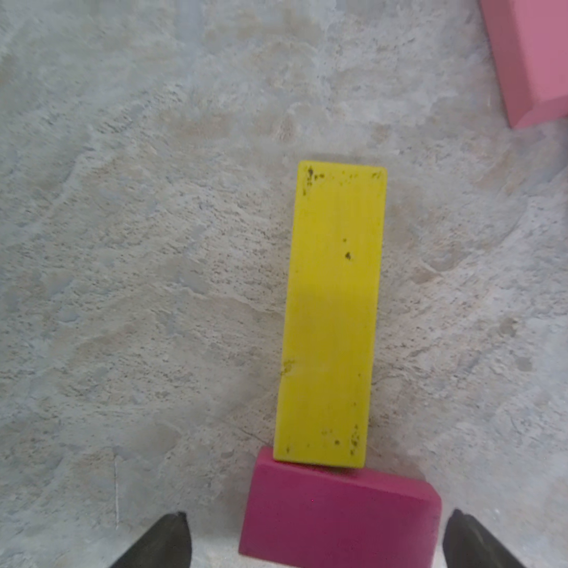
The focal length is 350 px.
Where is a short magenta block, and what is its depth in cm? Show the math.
Location: (344, 523)
Endpoints: (248, 500), (436, 541)
Size in pixels = sqrt((436 - 248)^2 + (541 - 500)^2) = 192 px
Real size: about 5.5 cm
Distance = focal length * real size / size in pixels = 350 * 5.5 / 192 = 10.0 cm
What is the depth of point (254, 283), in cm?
11.8
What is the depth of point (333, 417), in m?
0.105
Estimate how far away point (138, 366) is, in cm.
11.8
